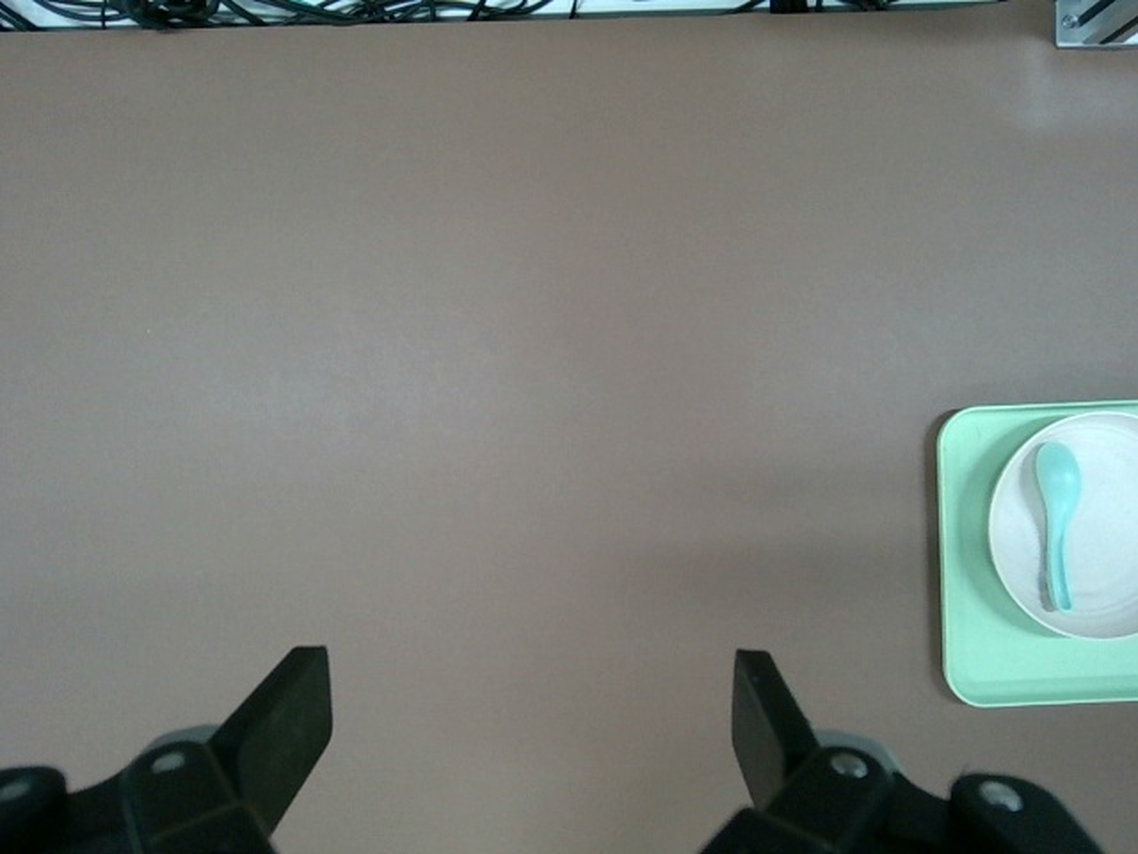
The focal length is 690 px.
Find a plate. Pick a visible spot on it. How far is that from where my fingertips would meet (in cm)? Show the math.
Where the fingertips would meet: at (531, 695), depth ≈ 16.4 cm
Plate: at (1103, 568), depth ≈ 60.3 cm
Forward = object depth − fingertip depth = 60.3 − 16.4 = 43.9 cm
Right of the fingertips ≈ 47.8 cm
Down from the fingertips ≈ 5.6 cm
Total distance = √(forward² + right² + down²) = √(43.9² + 47.8² + 5.6²) = 65.1 cm
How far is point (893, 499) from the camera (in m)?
0.61
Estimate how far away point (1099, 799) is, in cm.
61.6
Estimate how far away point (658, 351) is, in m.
0.61
